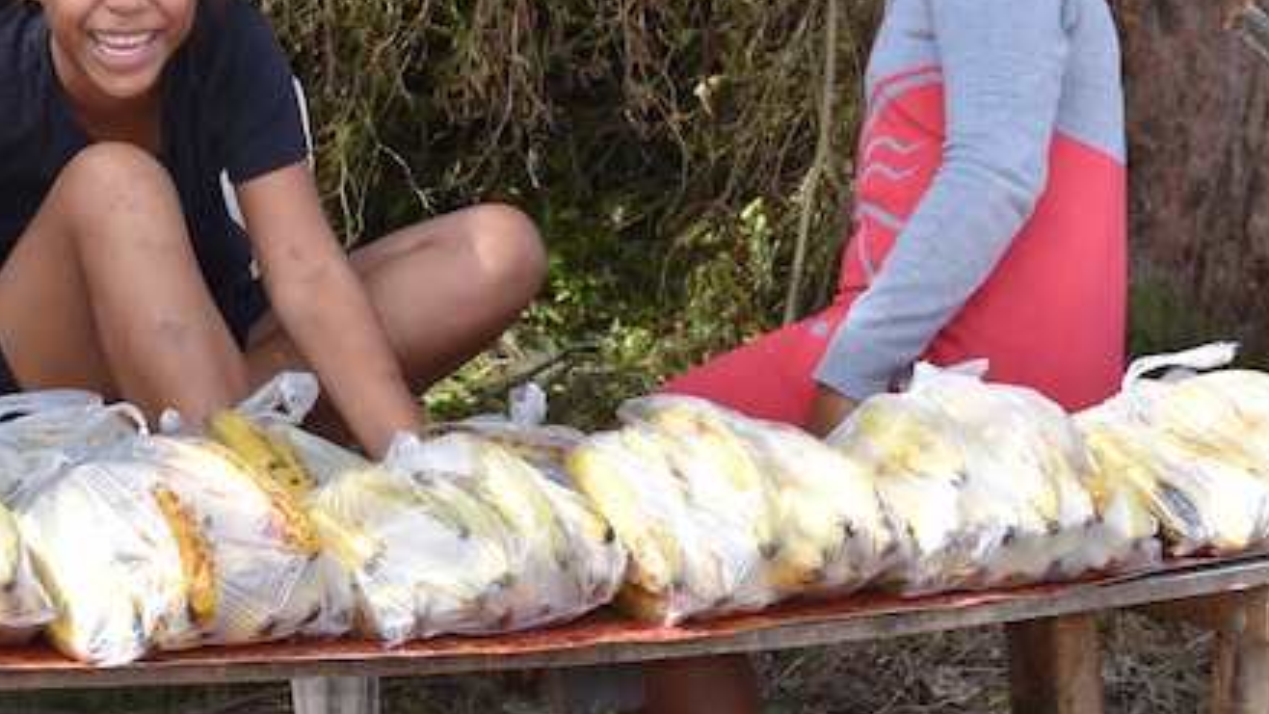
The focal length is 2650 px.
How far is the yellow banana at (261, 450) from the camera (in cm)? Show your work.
Opposite edges: (214, 415), (313, 488)
Physical size ≈ 11.0 cm
Size in pixels = √((313 - 214)² + (488 - 415)²) = 123 px
Distance = focal length × physical size / size in pixels = 2650 × 11.0 / 123 = 237.0 cm
